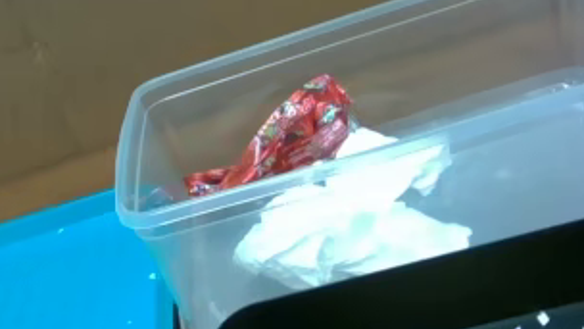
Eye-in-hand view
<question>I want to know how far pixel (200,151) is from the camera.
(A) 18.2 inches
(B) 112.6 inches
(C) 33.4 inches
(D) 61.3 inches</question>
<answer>A</answer>
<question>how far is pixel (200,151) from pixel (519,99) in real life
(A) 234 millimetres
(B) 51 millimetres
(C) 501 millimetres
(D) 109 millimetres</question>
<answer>A</answer>
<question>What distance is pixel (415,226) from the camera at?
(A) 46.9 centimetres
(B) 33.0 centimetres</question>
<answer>B</answer>
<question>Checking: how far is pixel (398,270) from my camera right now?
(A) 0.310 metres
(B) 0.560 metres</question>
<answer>A</answer>
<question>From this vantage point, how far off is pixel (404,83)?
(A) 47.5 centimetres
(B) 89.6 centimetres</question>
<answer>A</answer>
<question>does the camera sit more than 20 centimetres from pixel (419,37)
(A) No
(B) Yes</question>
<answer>B</answer>
